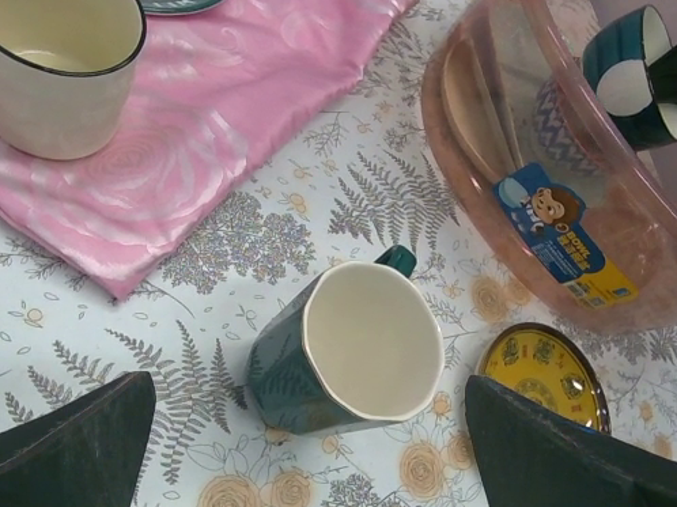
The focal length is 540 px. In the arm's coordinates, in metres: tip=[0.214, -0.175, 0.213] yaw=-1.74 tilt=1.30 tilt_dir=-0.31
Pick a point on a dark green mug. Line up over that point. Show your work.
Dark green mug: pixel (365, 344)
Where the gripper would land: (151, 464)
Error right in the image ≈ 0.079 m
Error up in the image ≈ 0.055 m
Image right, in the arm's axes = (cos(yaw), sin(yaw)) = (cos(-1.74), sin(-1.74)) = (-0.168, -0.986)
Image up, in the arm's axes = (-sin(yaw), cos(yaw)) = (0.986, -0.168)
Move = error right × image right + error up × image up = 0.079 × (-0.168, -0.986) + 0.055 × (0.986, -0.168) = (0.041, -0.087) m
Target = tip + move = (0.214, -0.175) + (0.041, -0.087) = (0.255, -0.262) m
Length of the move = √(0.041² + (-0.087)²) = 0.096 m
Lined up before moving (within 0.02 m)? 0.096 ≥ 0.02, so no
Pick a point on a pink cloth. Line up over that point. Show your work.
Pink cloth: pixel (216, 114)
Where the gripper would land: (151, 464)
Error right in the image ≈ 0.010 m
Error up in the image ≈ 0.241 m
Image right, in the arm's axes = (cos(yaw), sin(yaw)) = (cos(-1.74), sin(-1.74)) = (-0.168, -0.986)
Image up, in the arm's axes = (-sin(yaw), cos(yaw)) = (0.986, -0.168)
Move = error right × image right + error up × image up = 0.010 × (-0.168, -0.986) + 0.241 × (0.986, -0.168) = (0.236, -0.050) m
Target = tip + move = (0.214, -0.175) + (0.236, -0.050) = (0.450, -0.225) m
Length of the move = √(0.236² + (-0.050)²) = 0.241 m
Lined up before moving (within 0.02 m)? 0.241 ≥ 0.02, so no
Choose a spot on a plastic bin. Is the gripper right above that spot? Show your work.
Plastic bin: pixel (650, 263)
Where the gripper would land: (151, 464)
Error right in the image ≈ 0.313 m
Error up in the image ≈ 0.152 m
Image right, in the arm's axes = (cos(yaw), sin(yaw)) = (cos(-1.74), sin(-1.74)) = (-0.168, -0.986)
Image up, in the arm's axes = (-sin(yaw), cos(yaw)) = (0.986, -0.168)
Move = error right × image right + error up × image up = 0.313 × (-0.168, -0.986) + 0.152 × (0.986, -0.168) = (0.097, -0.334) m
Target = tip + move = (0.214, -0.175) + (0.097, -0.334) = (0.311, -0.509) m
Length of the move = √(0.097² + (-0.334)²) = 0.348 m
Lined up (within 0.02 m)? 0.348 ≥ 0.02, so no
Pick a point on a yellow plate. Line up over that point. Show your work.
Yellow plate: pixel (543, 374)
Where the gripper would land: (151, 464)
Error right in the image ≈ 0.317 m
Error up in the image ≈ 0.096 m
Image right, in the arm's axes = (cos(yaw), sin(yaw)) = (cos(-1.74), sin(-1.74)) = (-0.168, -0.986)
Image up, in the arm's axes = (-sin(yaw), cos(yaw)) = (0.986, -0.168)
Move = error right × image right + error up × image up = 0.317 × (-0.168, -0.986) + 0.096 × (0.986, -0.168) = (0.041, -0.329) m
Target = tip + move = (0.214, -0.175) + (0.041, -0.329) = (0.255, -0.504) m
Length of the move = √(0.041² + (-0.329)²) = 0.332 m
Lined up before moving (within 0.02 m)? 0.332 ≥ 0.02, so no
